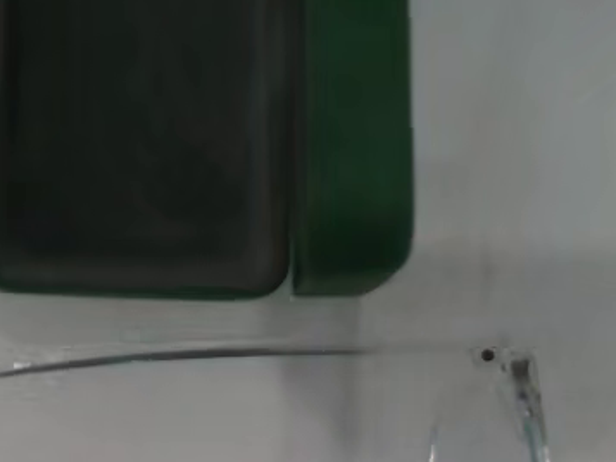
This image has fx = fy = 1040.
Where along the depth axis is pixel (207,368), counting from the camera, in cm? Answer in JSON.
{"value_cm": 23.7}
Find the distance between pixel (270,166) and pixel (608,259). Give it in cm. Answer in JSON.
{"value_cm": 9.3}
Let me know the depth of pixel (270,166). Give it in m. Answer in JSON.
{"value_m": 0.235}
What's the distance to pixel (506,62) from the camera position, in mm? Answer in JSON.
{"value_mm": 268}
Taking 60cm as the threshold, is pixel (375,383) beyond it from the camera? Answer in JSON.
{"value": false}
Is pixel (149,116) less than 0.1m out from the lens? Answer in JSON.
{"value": false}
